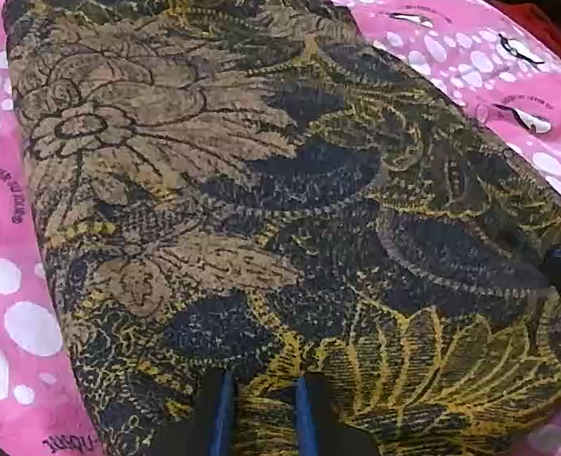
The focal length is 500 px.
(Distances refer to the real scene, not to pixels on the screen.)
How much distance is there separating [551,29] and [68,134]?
0.781m

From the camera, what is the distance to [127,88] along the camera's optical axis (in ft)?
0.576

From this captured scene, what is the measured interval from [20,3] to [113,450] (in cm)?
21.0

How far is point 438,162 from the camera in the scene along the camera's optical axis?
0.631 feet

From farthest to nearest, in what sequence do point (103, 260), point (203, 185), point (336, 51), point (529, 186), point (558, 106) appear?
point (558, 106) > point (336, 51) > point (529, 186) > point (203, 185) > point (103, 260)

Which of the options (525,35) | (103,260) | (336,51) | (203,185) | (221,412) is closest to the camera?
(221,412)

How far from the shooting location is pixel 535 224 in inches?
7.51

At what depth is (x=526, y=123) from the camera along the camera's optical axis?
33.5 centimetres

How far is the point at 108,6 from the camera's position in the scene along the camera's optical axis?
0.212 m

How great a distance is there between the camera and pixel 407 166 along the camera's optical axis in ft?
0.599

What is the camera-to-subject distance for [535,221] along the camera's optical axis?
0.192 m

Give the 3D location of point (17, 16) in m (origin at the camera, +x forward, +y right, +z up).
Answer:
(0.198, -0.124, 0.104)

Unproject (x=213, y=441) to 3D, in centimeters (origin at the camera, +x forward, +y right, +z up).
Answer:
(8.7, -1.3, -4.0)

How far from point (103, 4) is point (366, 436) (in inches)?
8.60

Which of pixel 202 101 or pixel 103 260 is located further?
pixel 202 101

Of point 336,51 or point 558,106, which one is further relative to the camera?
point 558,106

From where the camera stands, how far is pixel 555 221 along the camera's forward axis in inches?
7.60

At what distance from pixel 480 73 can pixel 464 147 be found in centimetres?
20.4

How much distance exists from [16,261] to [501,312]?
6.38 inches

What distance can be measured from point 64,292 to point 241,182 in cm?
6.4

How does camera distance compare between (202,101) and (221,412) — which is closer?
(221,412)

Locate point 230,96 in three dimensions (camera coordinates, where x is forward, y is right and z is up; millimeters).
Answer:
(189, -19, 51)

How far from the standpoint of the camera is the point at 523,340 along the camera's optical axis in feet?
0.449
